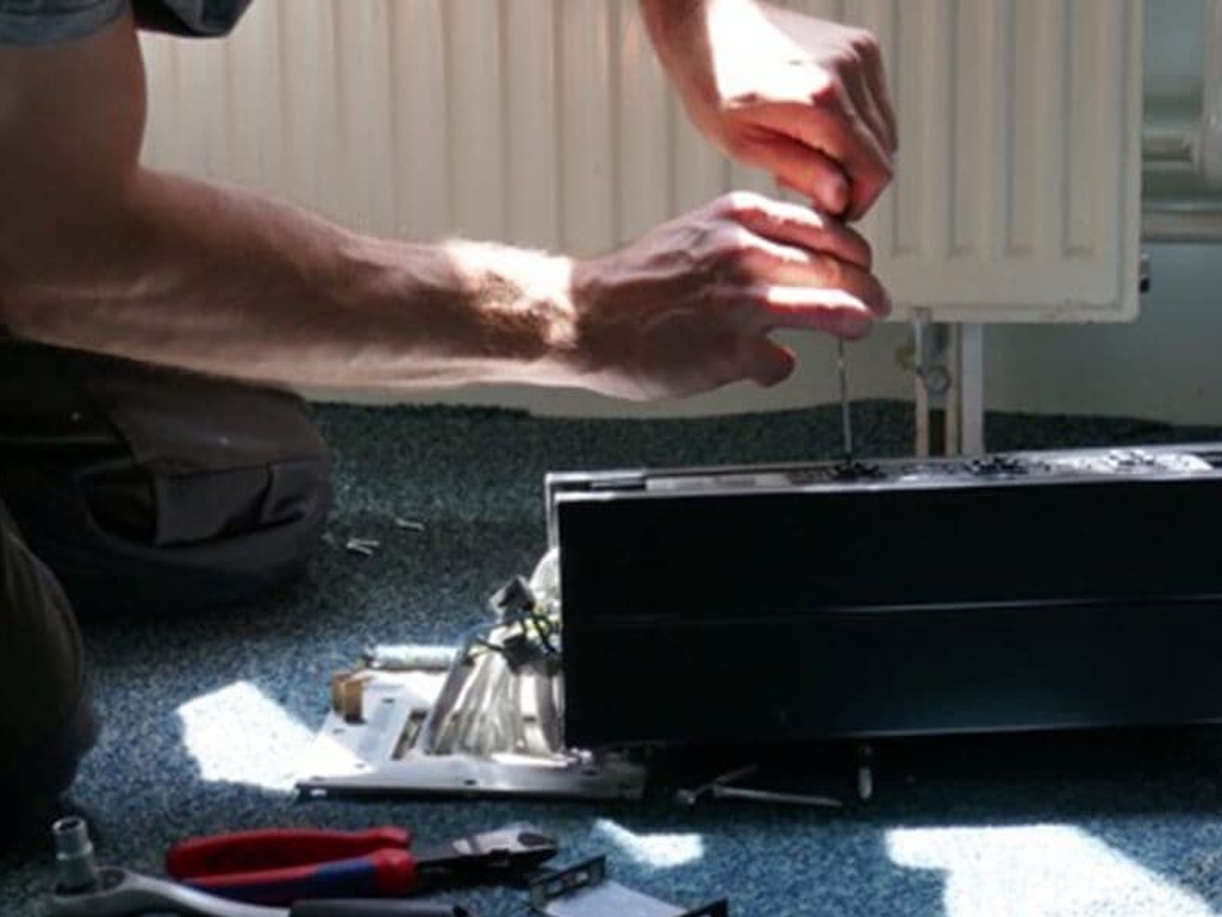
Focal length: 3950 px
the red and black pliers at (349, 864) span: 0.18 m.
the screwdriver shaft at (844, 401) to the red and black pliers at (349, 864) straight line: 0.40 m.
